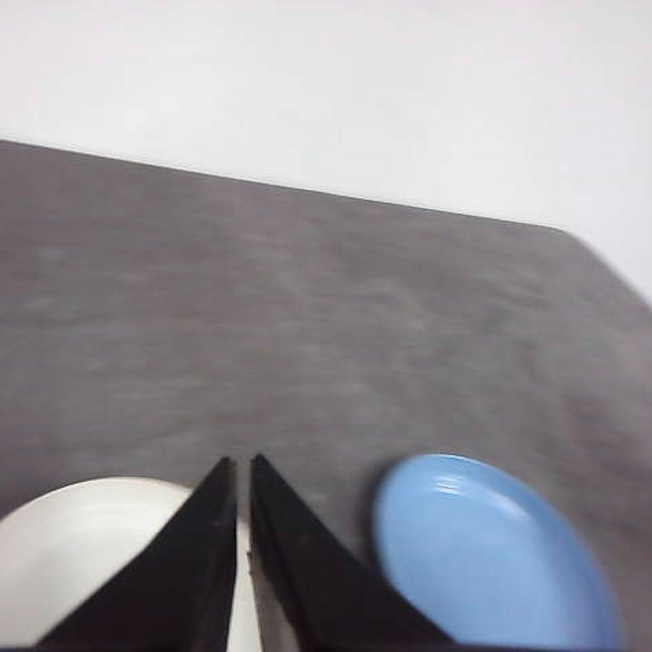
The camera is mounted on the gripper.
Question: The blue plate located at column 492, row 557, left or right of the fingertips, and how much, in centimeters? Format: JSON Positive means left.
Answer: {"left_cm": -19.7}

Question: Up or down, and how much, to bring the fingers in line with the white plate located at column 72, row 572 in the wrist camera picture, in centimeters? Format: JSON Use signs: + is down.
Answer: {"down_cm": 20.3}

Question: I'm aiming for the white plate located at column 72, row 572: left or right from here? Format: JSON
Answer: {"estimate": "left"}

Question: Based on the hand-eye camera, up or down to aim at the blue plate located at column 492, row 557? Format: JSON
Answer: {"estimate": "down"}

